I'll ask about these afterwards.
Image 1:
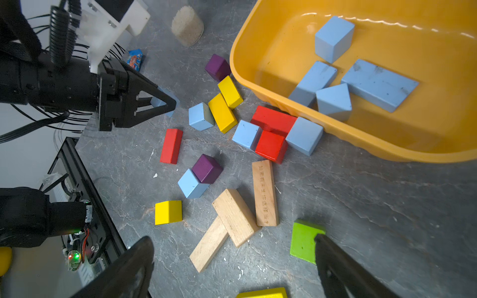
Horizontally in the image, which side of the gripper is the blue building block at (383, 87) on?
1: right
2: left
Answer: 1
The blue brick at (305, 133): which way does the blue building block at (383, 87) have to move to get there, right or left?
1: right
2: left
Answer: 2
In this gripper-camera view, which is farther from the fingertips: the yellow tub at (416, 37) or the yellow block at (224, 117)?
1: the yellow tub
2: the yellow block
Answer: 1
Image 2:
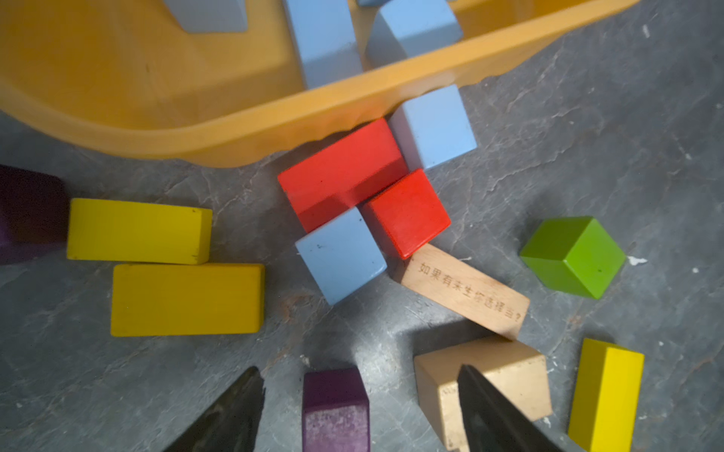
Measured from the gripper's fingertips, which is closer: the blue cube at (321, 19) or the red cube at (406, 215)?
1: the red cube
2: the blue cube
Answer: 1
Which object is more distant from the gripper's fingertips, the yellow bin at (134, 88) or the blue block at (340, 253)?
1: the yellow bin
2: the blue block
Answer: 1
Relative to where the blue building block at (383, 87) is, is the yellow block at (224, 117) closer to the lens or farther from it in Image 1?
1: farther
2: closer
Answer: 1
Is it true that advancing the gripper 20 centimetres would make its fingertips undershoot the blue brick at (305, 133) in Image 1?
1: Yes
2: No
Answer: 2
